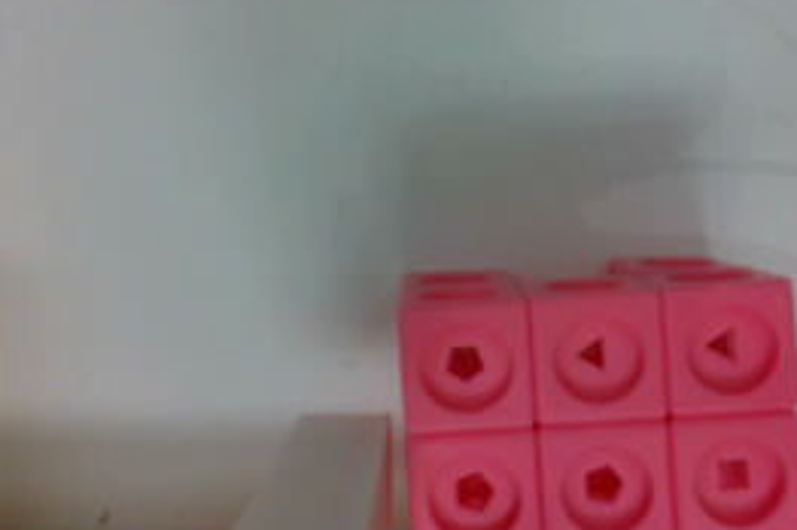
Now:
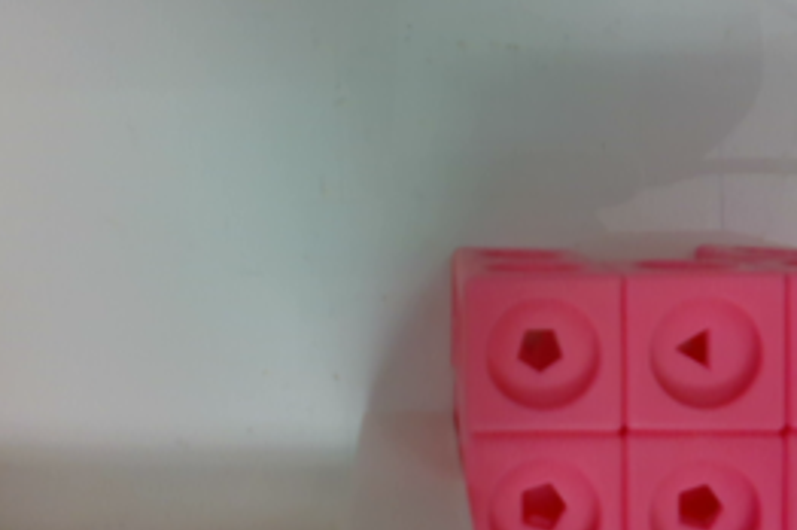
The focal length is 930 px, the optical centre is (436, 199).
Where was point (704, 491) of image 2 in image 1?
[607, 471]
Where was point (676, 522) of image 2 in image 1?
[585, 497]
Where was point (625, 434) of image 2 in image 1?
[537, 428]
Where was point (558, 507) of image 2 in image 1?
[488, 490]
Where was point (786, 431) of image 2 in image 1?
[669, 417]
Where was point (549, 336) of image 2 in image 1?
[472, 351]
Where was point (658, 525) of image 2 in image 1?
[568, 500]
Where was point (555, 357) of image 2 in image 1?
[478, 368]
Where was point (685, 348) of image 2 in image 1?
[584, 354]
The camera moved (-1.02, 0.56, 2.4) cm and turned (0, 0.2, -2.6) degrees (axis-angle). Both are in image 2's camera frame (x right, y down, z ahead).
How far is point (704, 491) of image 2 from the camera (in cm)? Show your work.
In image 1: (607, 471)
Lens distortion: small
With the camera's turn undone = (607, 471) rotated by (0, -0.2, 2.6) degrees = (591, 478)
Disparity in x = 591 - 704 = -113 px
Pixels from centre = 591 - 436 = 155 px
Depth = (focal length * move right - pixels from centre * move ahead) / disparity = (930 * (-1.02) - 155 * 2.4) / (-113) = (-948.6 - 372) / (-113) = -1320.6 / (-113) = 11.7 cm
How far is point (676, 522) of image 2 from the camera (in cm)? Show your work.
In image 1: (585, 497)
Lens distortion: small
With the camera's turn undone = (585, 497) rotated by (0, -0.2, 2.6) degrees = (568, 503)
Disparity in x = 568 - 676 = -108 px
Pixels from centre = 568 - 436 = 132 px
Depth = (focal length * move right - pixels from centre * move ahead) / disparity = (930 * (-1.02) - 132 * 2.4) / (-108) = (-948.6 - 316.8) / (-108) = -1265.4 / (-108) = 11.7 cm
